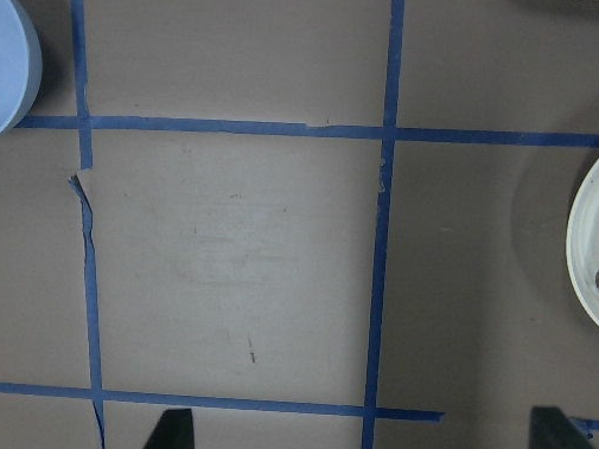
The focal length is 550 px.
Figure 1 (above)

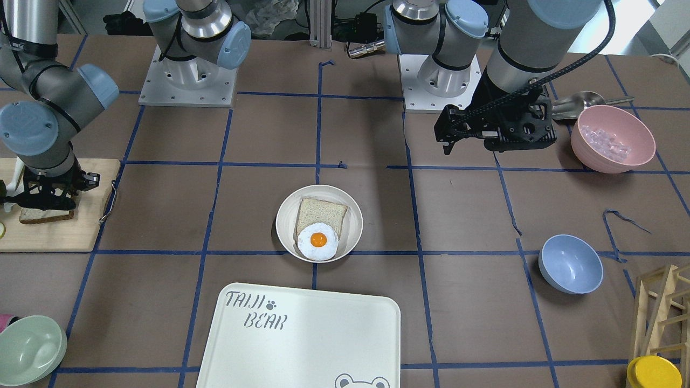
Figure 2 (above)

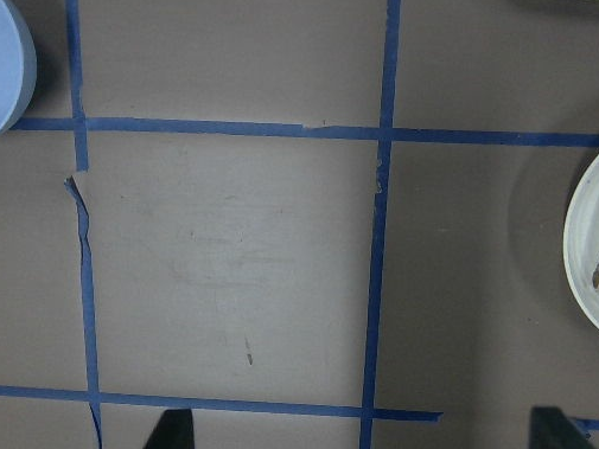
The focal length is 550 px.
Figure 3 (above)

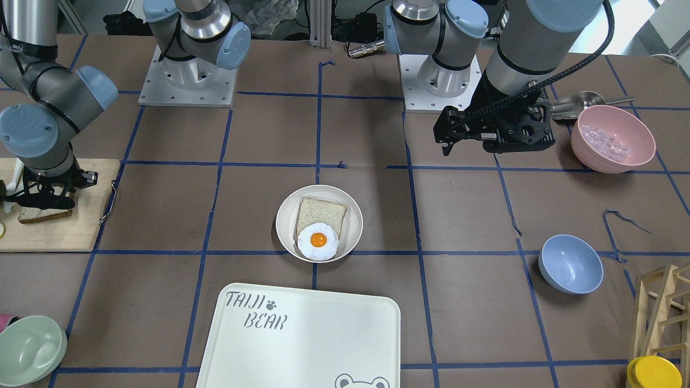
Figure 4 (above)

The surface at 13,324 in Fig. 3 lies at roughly 19 inches from the camera.
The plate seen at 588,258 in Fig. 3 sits 17 inches from the camera.
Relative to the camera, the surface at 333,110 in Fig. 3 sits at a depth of 17 inches.
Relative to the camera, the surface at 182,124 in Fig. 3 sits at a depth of 17 inches.
